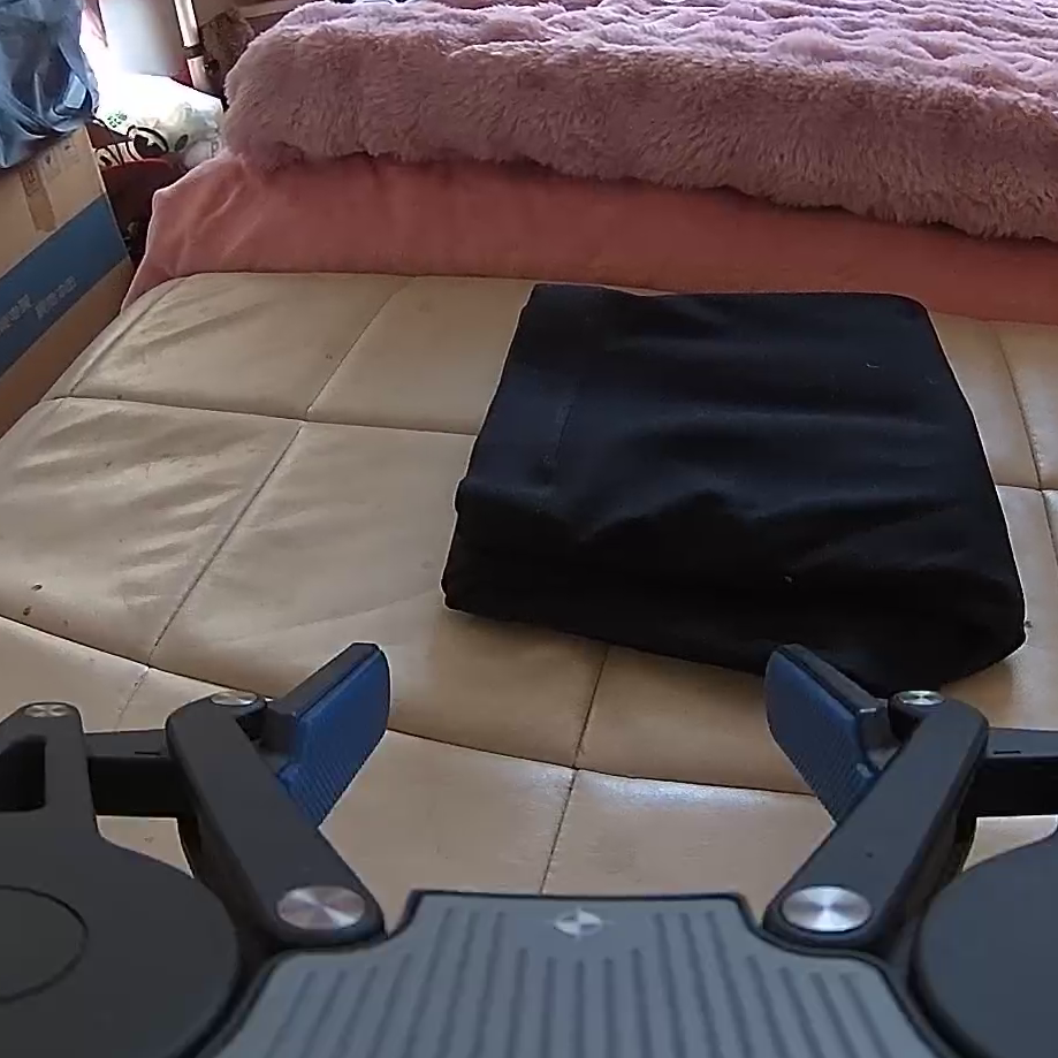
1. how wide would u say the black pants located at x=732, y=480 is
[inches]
9.2 inches
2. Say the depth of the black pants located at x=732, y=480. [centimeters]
35.1 centimeters
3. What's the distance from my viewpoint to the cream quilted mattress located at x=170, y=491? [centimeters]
42.5 centimeters
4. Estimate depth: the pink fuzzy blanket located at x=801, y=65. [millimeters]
538 millimeters
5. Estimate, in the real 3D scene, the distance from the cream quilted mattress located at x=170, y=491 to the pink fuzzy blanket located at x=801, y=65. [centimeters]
48.8 centimeters
